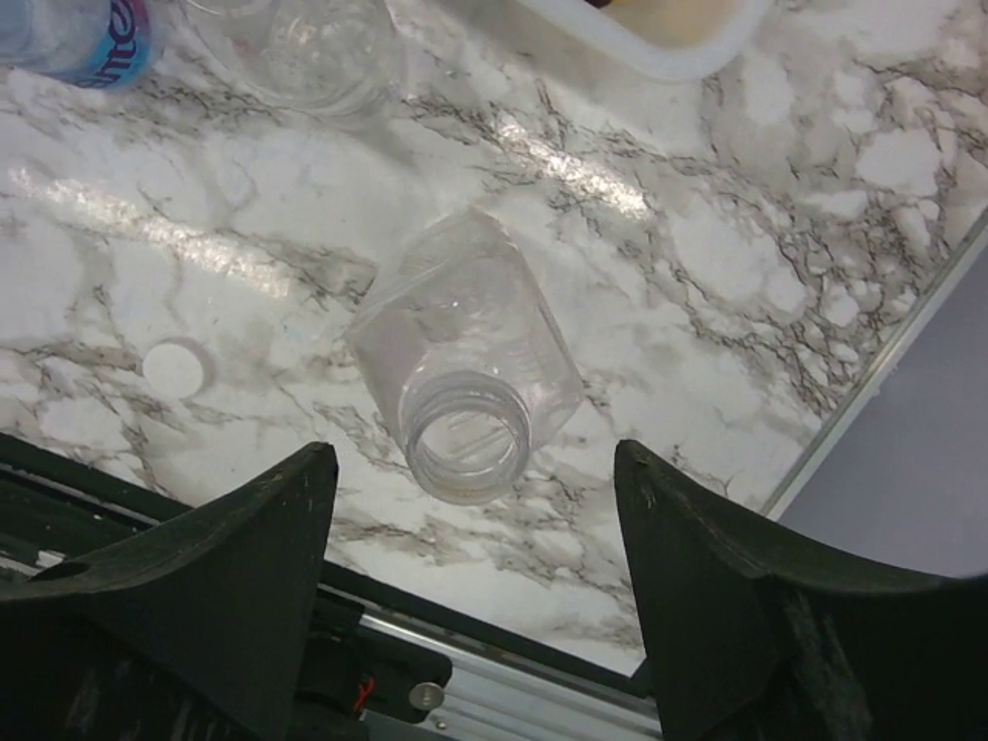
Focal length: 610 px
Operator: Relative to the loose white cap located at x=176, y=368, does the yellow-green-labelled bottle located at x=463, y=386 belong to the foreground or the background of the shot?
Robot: The foreground
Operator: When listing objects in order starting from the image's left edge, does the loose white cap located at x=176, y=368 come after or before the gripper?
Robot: Before
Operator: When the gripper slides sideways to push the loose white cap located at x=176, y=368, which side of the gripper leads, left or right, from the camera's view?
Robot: Left
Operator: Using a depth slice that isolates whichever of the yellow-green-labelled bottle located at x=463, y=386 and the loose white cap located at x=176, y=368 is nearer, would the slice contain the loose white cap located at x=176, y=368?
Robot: No
